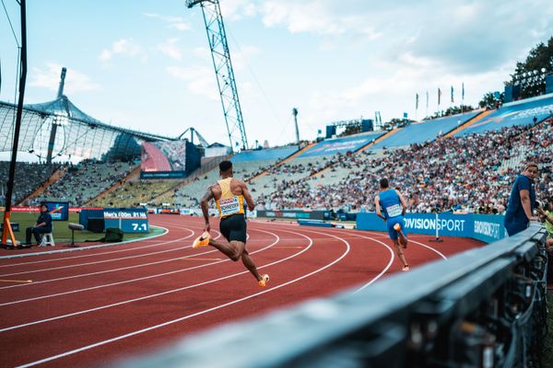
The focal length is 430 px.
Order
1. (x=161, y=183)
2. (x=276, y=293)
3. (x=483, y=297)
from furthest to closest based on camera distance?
1. (x=161, y=183)
2. (x=276, y=293)
3. (x=483, y=297)

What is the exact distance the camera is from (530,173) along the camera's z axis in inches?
239

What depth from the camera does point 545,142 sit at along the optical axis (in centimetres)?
2950

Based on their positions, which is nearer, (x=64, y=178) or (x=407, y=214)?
(x=407, y=214)

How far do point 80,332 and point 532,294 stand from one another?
4.93 metres

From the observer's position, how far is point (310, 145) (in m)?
61.6

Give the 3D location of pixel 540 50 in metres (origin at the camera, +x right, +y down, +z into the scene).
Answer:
(38.48, -19.54, 62.12)

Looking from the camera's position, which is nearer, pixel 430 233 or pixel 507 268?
pixel 507 268

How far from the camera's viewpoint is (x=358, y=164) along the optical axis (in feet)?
150

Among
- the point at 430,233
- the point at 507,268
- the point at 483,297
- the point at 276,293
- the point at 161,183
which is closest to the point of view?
the point at 483,297

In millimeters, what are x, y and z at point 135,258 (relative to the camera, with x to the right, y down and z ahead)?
(-4140, 2212, 12555)

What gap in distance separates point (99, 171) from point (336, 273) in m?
73.7

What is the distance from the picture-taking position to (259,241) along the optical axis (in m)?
18.8

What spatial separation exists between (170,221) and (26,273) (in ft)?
91.0

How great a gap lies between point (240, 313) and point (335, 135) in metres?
58.7

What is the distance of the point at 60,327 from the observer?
219 inches

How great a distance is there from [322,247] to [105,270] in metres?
7.82

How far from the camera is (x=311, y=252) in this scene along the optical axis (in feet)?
46.2

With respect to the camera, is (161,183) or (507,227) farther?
(161,183)

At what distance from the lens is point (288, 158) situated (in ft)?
194

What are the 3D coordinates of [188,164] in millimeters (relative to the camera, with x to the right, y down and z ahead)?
(-13293, -2993, 64375)

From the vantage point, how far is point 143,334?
5199mm

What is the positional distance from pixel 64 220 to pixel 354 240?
26.2 metres
